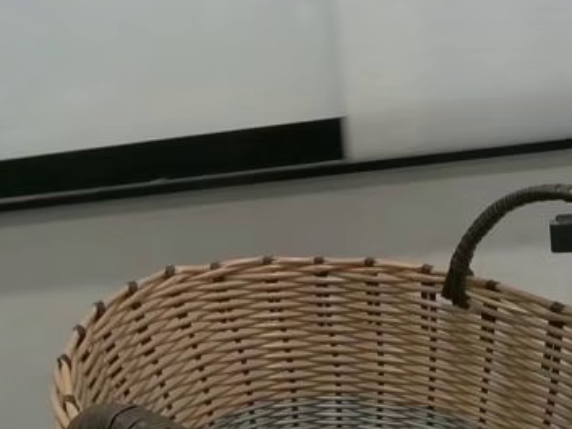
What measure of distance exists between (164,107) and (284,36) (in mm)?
138

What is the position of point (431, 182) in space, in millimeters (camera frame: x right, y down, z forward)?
(159, -34, 712)

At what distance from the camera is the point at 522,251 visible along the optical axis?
0.81 metres

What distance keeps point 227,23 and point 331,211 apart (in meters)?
0.21

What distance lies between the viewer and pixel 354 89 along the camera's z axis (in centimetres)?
60.3

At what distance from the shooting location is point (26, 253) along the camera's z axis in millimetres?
674

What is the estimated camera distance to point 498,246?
31.41 inches

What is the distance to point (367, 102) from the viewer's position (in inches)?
24.19

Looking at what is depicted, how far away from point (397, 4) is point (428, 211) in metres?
0.23

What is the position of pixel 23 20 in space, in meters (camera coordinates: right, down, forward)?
(-0.254, -0.188, 0.612)

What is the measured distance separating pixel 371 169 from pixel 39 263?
372 mm

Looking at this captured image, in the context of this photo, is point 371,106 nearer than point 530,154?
Yes

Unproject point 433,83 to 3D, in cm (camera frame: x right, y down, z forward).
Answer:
(14.5, -12.9, 65.1)

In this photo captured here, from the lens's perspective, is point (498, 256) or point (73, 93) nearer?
point (73, 93)

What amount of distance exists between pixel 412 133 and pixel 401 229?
110mm

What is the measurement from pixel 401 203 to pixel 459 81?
137mm

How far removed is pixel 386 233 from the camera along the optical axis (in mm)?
695

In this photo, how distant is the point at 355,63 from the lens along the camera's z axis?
23.51 inches

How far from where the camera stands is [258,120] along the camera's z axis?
0.65 meters

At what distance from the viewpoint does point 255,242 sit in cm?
65.4

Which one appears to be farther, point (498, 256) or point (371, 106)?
point (498, 256)
